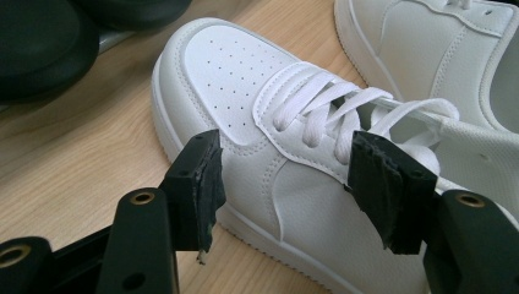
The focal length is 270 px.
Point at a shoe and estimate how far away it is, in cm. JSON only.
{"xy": [431, 48], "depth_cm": 20.8}
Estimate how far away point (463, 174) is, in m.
0.118
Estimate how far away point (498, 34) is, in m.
0.188
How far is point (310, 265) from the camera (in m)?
0.141
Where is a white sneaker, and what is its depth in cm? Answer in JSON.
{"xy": [235, 86], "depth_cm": 13.9}
